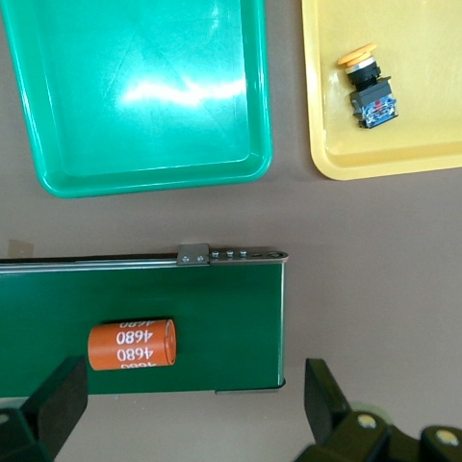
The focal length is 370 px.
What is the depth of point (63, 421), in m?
0.13
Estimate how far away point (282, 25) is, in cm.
38.4
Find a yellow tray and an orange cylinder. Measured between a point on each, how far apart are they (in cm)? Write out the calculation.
Yellow tray: pixel (455, 57), depth ≈ 39.5 cm
Orange cylinder: pixel (130, 344), depth ≈ 37.3 cm
Offset in the image plane ≈ 45.5 cm
Depth offset = 39.5 - 37.3 = 2.2 cm
Straight-line distance = sqrt(offset in the image plane^2 + depth offset^2) = sqrt(45.5^2 + 2.2^2) = 45.6 cm
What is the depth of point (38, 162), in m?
0.39
